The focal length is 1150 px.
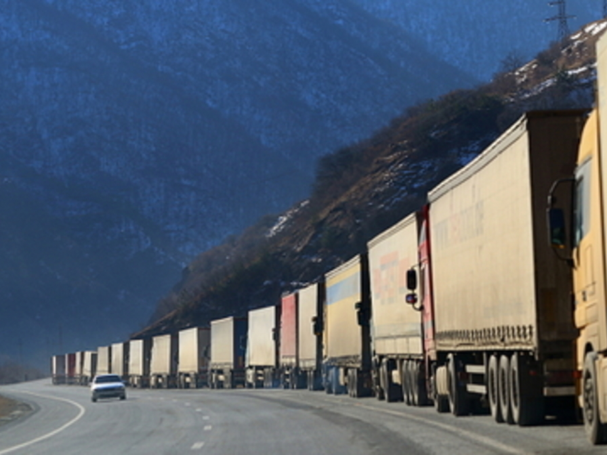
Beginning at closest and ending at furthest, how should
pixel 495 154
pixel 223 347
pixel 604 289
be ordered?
1. pixel 604 289
2. pixel 495 154
3. pixel 223 347

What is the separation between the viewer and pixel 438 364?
2259cm

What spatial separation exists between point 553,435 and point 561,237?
2.98 meters

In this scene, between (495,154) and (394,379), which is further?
(394,379)

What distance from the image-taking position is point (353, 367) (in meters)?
35.5

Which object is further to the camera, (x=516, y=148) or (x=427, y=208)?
(x=427, y=208)

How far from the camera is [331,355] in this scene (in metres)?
39.7

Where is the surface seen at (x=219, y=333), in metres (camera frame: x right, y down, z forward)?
(-4.58, 5.81, 63.31)

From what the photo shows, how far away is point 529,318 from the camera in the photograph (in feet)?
50.6

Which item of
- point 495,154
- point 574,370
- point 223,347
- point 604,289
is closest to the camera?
point 604,289

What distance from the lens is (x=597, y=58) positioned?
1158cm

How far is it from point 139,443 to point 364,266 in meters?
14.6

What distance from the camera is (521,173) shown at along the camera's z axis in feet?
51.5

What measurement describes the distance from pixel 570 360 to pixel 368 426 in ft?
17.7

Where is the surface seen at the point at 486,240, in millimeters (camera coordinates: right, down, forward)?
(2844, 206, 17896)

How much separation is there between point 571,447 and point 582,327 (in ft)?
4.55

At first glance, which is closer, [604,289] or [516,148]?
[604,289]

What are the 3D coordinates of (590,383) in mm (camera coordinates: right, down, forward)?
(3166, 1723, 12642)

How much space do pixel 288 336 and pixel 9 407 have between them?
16.3m

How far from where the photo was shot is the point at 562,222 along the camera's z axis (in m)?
13.5

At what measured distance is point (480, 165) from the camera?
1810 centimetres

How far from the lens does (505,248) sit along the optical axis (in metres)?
16.7

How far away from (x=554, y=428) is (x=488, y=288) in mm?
2555
